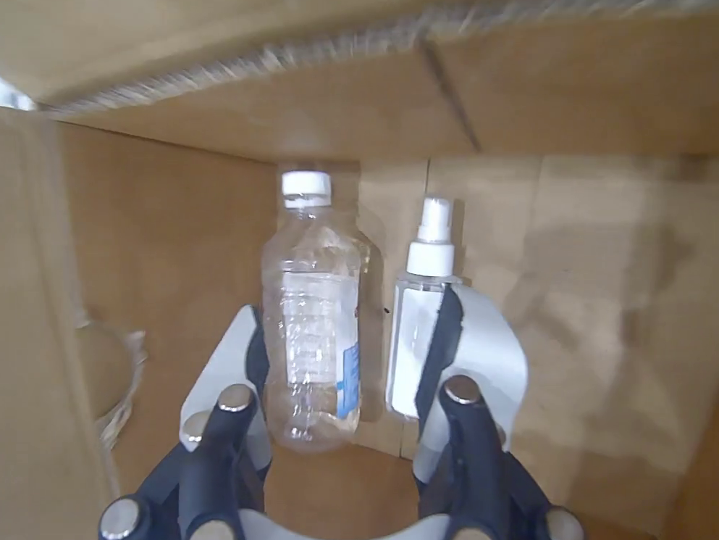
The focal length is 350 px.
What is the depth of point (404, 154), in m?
0.196
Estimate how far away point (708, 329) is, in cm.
16.9
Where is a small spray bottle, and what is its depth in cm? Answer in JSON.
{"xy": [430, 263], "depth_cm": 20.0}
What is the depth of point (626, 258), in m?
0.178
